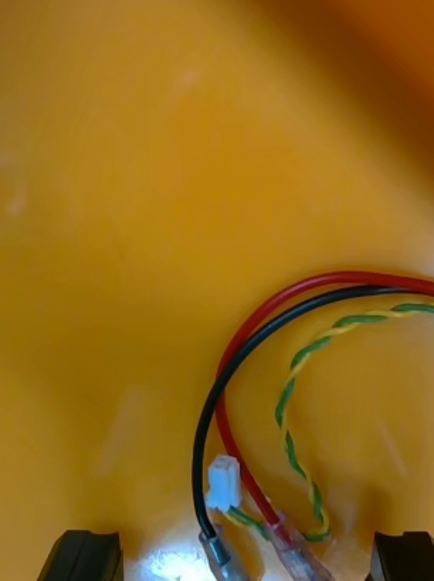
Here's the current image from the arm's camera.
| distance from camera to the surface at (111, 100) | 8.7 centimetres. |
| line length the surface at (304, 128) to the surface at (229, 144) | 1.2 centimetres. |
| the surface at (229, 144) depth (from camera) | 8.8 centimetres. |
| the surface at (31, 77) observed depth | 8.7 centimetres. |
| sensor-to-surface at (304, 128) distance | 8.7 centimetres. |
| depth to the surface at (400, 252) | 9.2 centimetres. |
